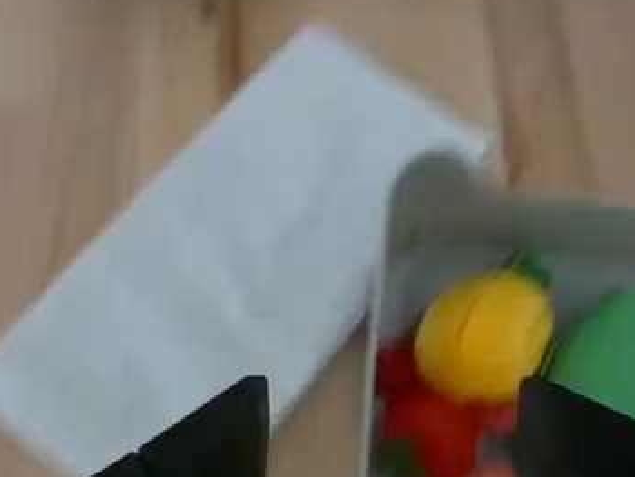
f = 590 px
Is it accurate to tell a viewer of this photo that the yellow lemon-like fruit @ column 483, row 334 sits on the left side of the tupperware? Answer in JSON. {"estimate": "yes"}
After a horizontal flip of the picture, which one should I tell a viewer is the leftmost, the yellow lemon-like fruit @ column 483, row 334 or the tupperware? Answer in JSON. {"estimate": "the tupperware"}
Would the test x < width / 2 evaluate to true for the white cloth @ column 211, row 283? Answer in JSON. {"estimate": "yes"}
